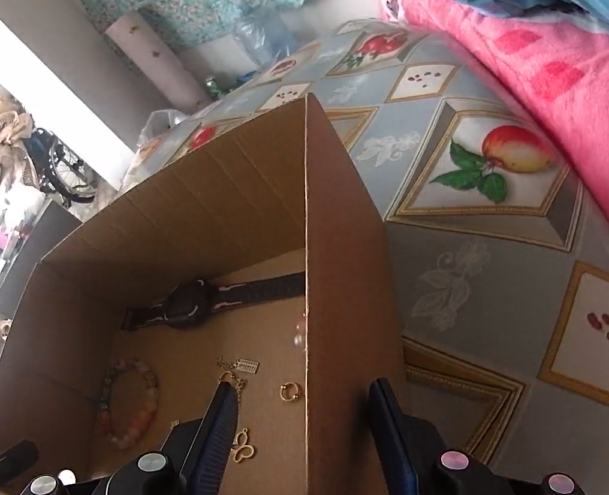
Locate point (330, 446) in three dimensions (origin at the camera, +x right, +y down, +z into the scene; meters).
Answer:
(0.007, 0.054, 0.090)

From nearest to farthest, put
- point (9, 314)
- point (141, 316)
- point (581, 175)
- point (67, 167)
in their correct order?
1. point (581, 175)
2. point (141, 316)
3. point (9, 314)
4. point (67, 167)

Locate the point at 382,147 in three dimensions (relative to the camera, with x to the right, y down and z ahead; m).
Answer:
(0.068, -0.089, 0.313)

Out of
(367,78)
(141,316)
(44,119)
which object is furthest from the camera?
(44,119)

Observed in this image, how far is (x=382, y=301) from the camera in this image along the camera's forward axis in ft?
0.604

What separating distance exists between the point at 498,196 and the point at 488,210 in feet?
0.048

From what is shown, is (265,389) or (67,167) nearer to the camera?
(265,389)

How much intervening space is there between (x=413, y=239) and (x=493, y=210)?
0.059m

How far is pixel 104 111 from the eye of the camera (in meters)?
1.565

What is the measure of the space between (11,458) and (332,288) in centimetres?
22.8

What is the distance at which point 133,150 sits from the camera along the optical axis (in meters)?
1.691

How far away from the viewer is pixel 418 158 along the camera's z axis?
0.282 metres

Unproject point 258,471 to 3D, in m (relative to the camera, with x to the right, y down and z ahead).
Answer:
(-0.028, 0.133, 0.189)

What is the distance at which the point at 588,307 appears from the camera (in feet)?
0.509

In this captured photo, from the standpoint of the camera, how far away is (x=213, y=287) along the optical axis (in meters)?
0.295

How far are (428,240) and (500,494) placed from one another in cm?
18.7

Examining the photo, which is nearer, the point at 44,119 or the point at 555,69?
the point at 555,69

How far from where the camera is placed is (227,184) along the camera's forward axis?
241 mm

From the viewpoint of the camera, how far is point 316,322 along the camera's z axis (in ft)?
0.355

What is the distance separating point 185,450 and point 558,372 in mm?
177

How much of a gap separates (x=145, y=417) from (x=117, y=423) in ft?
0.137

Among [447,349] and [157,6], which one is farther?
[157,6]

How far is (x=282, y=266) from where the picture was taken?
0.278 meters
